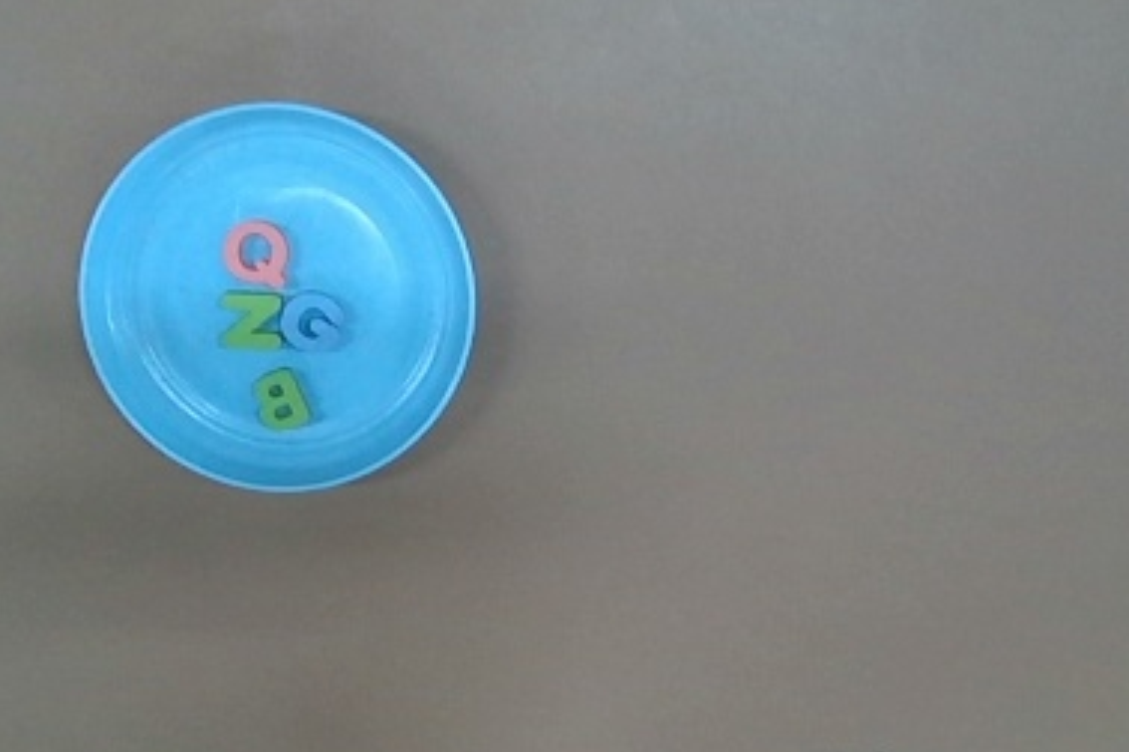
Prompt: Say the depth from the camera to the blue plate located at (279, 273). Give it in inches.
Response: 23.3

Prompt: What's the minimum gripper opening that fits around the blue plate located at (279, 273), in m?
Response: 0.196

